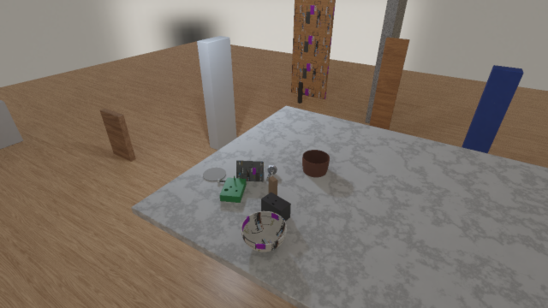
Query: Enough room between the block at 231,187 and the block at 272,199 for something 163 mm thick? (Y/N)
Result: N.
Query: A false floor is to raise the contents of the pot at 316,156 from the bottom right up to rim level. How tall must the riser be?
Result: 63 mm.
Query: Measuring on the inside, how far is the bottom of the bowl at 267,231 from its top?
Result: 61 mm.
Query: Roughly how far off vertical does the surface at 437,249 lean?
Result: 90°.
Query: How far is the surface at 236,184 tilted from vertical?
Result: 89°.
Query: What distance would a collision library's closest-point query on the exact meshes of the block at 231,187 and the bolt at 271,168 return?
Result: 75 mm.
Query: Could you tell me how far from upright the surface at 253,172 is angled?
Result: 20°.
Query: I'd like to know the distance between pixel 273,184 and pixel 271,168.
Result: 147 mm.
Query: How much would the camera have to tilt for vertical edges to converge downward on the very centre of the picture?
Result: 58°.
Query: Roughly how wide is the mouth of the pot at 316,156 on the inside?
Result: 102 mm.
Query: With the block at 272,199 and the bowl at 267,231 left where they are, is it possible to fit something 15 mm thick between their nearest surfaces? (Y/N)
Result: Y.
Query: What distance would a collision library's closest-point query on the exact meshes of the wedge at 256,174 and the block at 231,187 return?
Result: 19 mm.
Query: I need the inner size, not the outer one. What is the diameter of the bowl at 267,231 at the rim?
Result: 125 mm.
